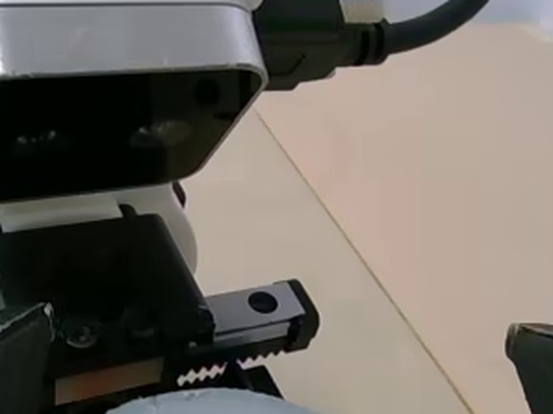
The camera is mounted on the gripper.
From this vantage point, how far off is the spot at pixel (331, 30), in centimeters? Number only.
12.2
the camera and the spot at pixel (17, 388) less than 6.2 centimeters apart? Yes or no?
no
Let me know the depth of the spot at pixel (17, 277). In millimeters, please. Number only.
121
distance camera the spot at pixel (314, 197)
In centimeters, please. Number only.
46.1
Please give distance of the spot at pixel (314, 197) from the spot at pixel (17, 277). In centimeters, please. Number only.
34.6
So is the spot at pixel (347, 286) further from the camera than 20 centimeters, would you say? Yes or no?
yes
